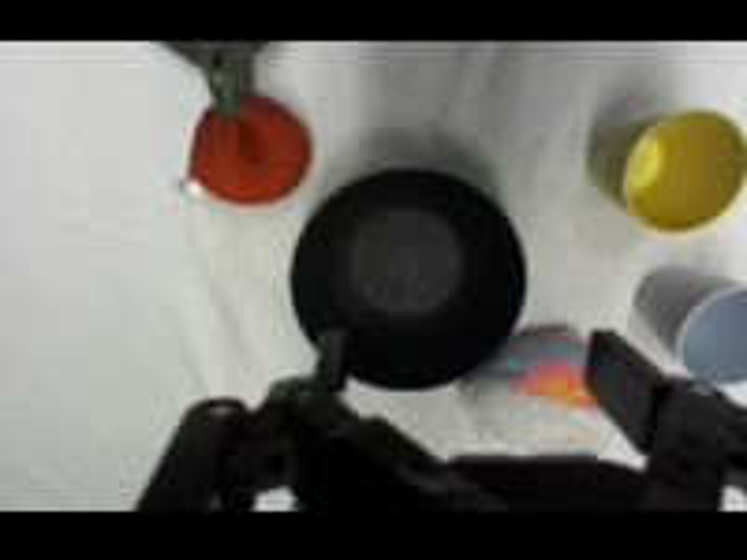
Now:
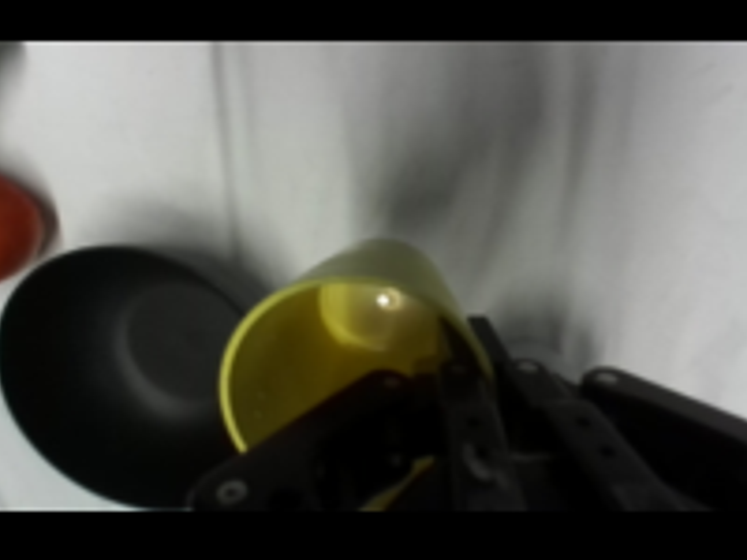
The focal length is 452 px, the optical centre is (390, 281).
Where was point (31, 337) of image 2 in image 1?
[312, 242]
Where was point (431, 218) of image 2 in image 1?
hidden
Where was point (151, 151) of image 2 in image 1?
[407, 97]
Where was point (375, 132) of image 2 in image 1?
[591, 92]
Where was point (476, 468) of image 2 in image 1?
on the gripper
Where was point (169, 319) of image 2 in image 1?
[396, 237]
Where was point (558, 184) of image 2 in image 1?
hidden
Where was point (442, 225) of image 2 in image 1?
hidden
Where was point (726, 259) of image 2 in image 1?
out of view
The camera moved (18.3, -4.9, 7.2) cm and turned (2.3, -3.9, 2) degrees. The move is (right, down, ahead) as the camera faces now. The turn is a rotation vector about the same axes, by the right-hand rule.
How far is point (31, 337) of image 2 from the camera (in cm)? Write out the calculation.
Match in image 1: (312, 242)
Lens distortion: small
With the camera's turn undone = (312, 242) rotated by (-2.3, 3.9, -2) degrees = (343, 263)
Disparity in x = 343 - 31 = 312 px
Pixels from centre = 343 - 390 = -47 px
Depth = (focal length * move right - pixels from centre * move ahead) / disparity = (452 * 18.3 - (-47) * 7.2) / 312 = (8271.6 - (-338.4)) / 312 = 8610 / 312 = 27.6 cm
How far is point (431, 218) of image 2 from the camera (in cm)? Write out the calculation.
Match in image 1: hidden, so can't triangulate
Depth ~ 28.3 cm
